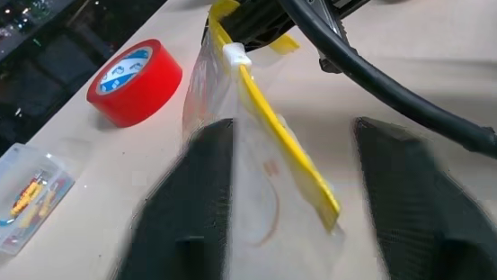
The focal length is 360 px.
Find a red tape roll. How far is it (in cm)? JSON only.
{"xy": [140, 78], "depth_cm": 38.3}
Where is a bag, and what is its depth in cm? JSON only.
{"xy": [284, 233], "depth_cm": 21.0}
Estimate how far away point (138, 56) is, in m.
0.429
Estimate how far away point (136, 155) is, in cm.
36.0
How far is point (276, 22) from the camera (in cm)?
15.1
